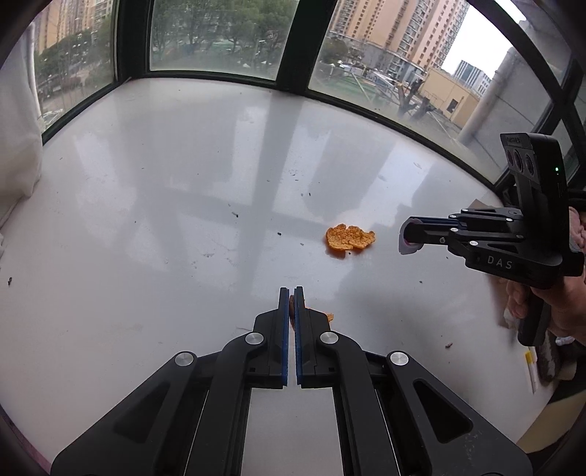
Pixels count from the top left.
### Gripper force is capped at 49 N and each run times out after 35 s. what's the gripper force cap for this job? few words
49 N

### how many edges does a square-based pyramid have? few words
Eight edges

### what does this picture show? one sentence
Two black grippers, one at the bottom and one held by a hand at the right, over a white surface with small orange-brown pieces near a window.

### How far does the camera sit from the spot at [124, 243] (m)?
approx. 0.179 m

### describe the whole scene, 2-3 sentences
A black gripper reaches in from the bottom over a broad, shiny white surface with a wrinkled orange-brown piece and some small specks on it. On the right, a hand holds another black gripper-like device. Dark-framed windows behind look out on trees, parked cars and tall buildings.

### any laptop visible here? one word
No

### Calculate the distance from the spot at [408, 351] to the white sill @ [183, 183]. Give it in m.
approx. 0.311 m

